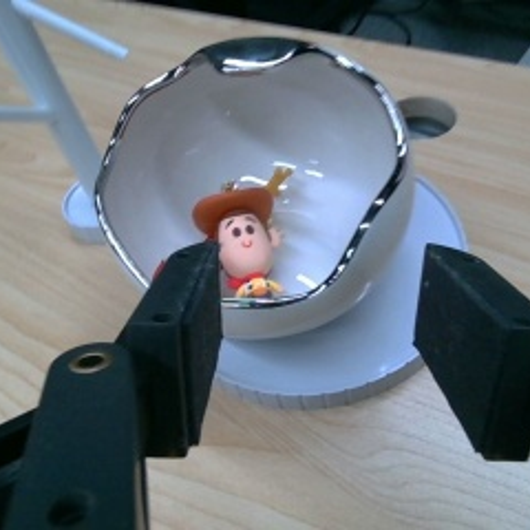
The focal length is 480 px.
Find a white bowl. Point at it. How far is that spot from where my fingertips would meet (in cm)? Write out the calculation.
Where the fingertips would meet: at (319, 292), depth ≈ 11.2 cm
White bowl: at (268, 104), depth ≈ 24.3 cm
Ahead = object depth − fingertip depth = 24.3 − 11.2 = 13.1 cm
Right of the fingertips ≈ -1.6 cm
Down from the fingertips ≈ -8.8 cm
Distance = √(ahead² + right² + down²) = √(13.1² + (-1.6)² + (-8.8)²) = 15.9 cm
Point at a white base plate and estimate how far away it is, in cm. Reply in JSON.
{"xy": [319, 369], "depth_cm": 21.9}
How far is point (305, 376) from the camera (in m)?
0.22
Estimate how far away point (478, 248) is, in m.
0.27
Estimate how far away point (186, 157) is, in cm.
25.2
